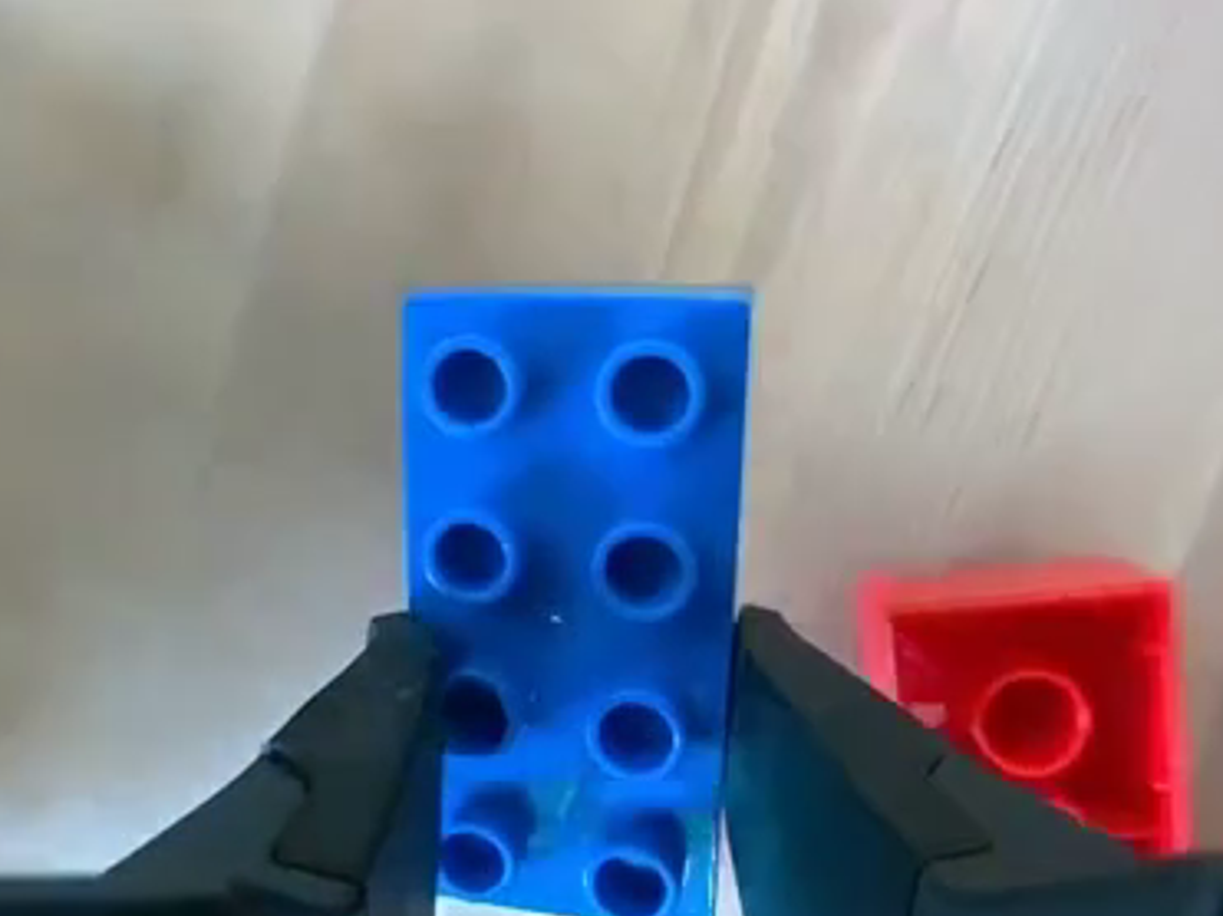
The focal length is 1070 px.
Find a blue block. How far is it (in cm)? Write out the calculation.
Pixel: (575, 383)
Opposite edges: (576, 291), (576, 914)
Size in the image = 914 - 291 = 623 px
Actual size ≈ 6.0 cm
Distance from the camera = focal length × actual size / size in the image = 1070 × 6.0 / 623 = 10.3 cm
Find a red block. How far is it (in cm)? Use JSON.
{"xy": [1020, 654], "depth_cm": 12.8}
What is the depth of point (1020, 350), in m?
0.143
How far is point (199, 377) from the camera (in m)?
0.161
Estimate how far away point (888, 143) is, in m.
0.142
